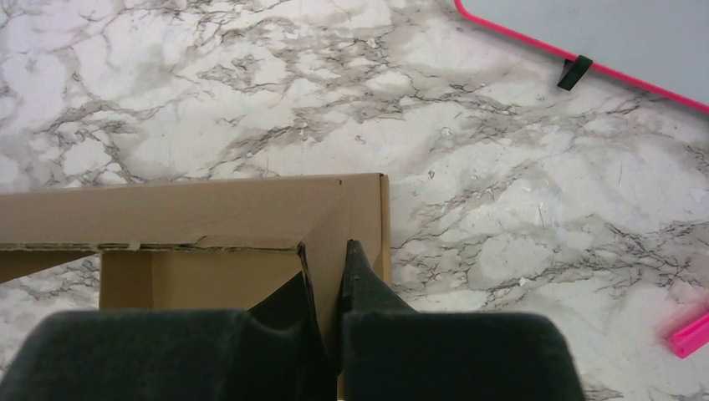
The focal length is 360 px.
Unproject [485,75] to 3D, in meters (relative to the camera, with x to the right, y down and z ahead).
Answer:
(0.128, -0.127, 0.361)

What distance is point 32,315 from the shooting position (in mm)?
393

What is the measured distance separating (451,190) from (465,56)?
0.448 ft

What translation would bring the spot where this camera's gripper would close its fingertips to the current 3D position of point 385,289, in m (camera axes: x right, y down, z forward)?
(0.013, 0.003, -0.057)

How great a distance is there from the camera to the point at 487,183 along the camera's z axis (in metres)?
0.352

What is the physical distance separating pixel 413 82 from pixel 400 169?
90 mm

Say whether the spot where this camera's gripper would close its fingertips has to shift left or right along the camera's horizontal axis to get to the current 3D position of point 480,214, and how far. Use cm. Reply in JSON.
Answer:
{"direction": "right", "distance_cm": 12.5}

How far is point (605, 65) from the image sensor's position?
32.2cm

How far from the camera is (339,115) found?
37.4 centimetres

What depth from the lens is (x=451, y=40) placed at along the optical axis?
14.45 inches

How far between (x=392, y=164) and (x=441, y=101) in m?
0.081

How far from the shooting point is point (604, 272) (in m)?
0.335

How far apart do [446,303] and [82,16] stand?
1.695 ft

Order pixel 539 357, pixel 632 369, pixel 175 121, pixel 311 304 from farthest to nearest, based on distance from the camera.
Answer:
pixel 175 121 → pixel 632 369 → pixel 311 304 → pixel 539 357

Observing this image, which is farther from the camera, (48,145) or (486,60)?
(48,145)

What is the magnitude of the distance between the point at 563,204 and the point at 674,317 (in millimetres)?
138

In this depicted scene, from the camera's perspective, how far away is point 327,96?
0.377m

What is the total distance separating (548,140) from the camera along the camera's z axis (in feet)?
1.146

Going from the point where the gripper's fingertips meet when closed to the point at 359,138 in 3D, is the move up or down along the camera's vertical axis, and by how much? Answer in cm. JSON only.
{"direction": "up", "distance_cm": 8.4}

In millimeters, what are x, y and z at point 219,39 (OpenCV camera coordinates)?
(-151, -179, 395)

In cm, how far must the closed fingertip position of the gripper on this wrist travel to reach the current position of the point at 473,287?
23.7

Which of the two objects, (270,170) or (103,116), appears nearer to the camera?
(270,170)

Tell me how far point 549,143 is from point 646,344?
0.666ft

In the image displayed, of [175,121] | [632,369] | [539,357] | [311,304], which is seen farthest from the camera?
[175,121]

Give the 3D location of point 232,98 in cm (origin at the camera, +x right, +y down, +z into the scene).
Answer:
(-13.4, -11.1, 38.8)

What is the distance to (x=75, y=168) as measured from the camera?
0.403 metres

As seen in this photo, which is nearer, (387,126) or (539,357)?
(539,357)
